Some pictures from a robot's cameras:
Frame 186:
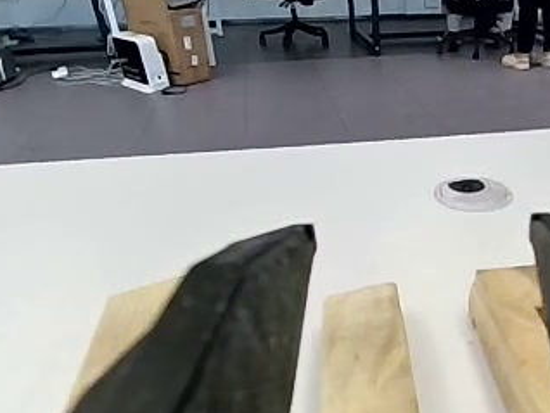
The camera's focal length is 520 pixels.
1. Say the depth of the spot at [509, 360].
Roughly 19.0 cm
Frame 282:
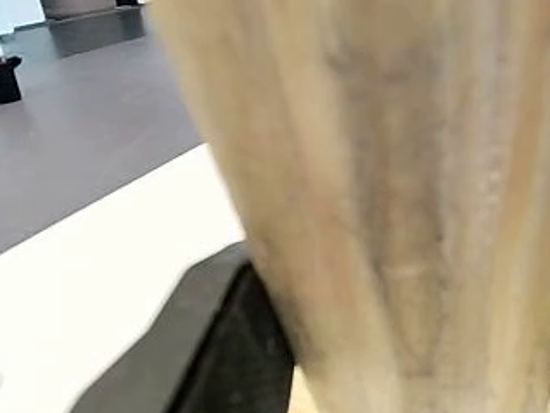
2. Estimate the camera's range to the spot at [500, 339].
Roughly 6.5 cm
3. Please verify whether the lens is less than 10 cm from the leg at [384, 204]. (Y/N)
Y
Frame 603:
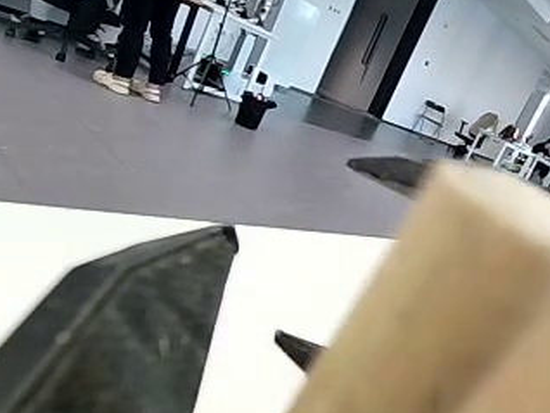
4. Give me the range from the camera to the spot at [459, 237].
Roughly 6.2 cm
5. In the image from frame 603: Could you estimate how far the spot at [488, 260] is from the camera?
Roughly 5.9 cm
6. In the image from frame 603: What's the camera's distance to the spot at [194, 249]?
Roughly 8.6 cm
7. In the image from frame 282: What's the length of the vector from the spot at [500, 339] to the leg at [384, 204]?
Roughly 2.6 cm
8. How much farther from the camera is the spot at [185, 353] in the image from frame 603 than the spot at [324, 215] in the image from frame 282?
2.1 cm
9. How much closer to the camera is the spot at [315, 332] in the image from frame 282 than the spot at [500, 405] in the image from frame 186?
12.6 cm
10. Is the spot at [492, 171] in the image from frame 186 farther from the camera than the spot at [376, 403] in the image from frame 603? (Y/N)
Y
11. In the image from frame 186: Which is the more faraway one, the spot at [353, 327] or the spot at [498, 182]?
The spot at [498, 182]
